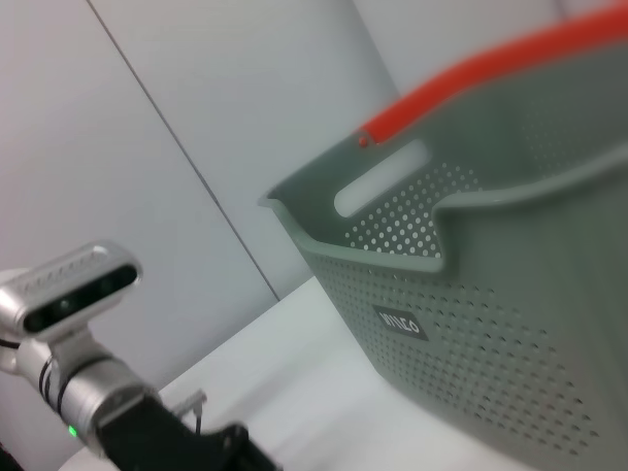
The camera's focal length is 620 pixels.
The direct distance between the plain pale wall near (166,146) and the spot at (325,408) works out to 0.449 m.
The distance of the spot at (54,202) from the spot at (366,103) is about 0.472 m.
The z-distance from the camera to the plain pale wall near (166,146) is 0.852 m.
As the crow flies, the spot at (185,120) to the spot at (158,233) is 0.160 m.
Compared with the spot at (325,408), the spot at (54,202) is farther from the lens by 0.229 m.
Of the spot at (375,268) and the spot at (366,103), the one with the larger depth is the spot at (366,103).
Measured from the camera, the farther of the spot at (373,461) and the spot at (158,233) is the spot at (158,233).
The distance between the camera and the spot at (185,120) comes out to 0.860 m.
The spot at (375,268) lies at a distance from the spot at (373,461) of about 0.180 m.
